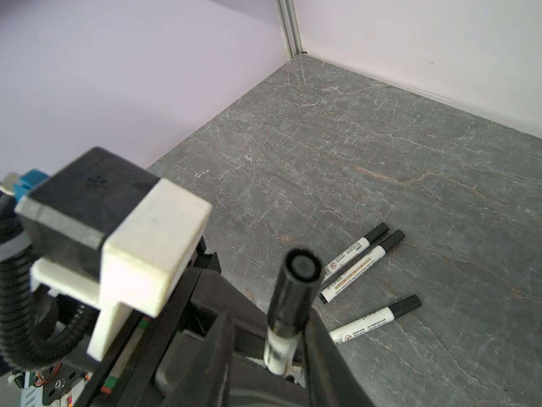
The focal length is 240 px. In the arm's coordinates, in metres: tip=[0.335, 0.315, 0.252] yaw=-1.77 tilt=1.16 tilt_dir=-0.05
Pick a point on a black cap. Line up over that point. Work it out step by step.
Black cap: pixel (401, 307)
Going straight down, the gripper lands at: (332, 364)
Offset right in the image ≈ 0.088 m
Offset up in the image ≈ 0.046 m
Image right, in the arm's axes = (cos(yaw), sin(yaw)) = (cos(-1.77), sin(-1.77)) = (-0.198, -0.980)
Image up, in the arm's axes = (-sin(yaw), cos(yaw)) = (0.980, -0.198)
Move = offset right × image right + offset up × image up = 0.088 × (-0.198, -0.980) + 0.046 × (0.980, -0.198) = (0.028, -0.095) m
Goal = tip + move = (0.335, 0.315) + (0.028, -0.095) = (0.363, 0.220) m
Length of the move = √(0.028² + (-0.095)²) = 0.099 m
Lined up already (within 0.02 m)? 0.099 ≥ 0.02, so no
